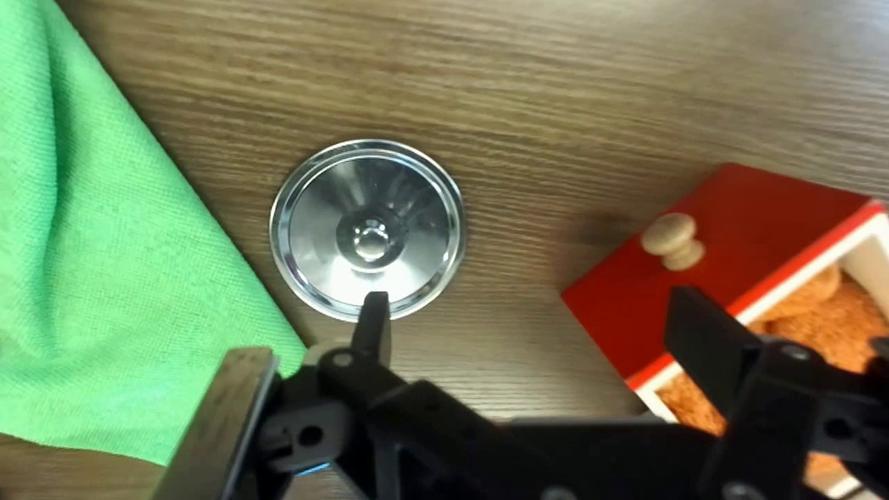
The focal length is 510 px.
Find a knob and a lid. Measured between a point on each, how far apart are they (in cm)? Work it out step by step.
Knob: at (671, 244), depth: about 24.3 cm
Lid: at (369, 217), depth: about 26.8 cm
Offset in the image plane: about 14.8 cm
Depth offset = 26.8 - 24.3 = 2.5 cm
Total distance = sqrt(offset in the image plane^2 + depth offset^2) = sqrt(14.8^2 + 2.5^2) = 15.0 cm
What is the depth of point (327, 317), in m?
0.290
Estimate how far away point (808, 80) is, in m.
0.273
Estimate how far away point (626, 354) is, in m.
0.222
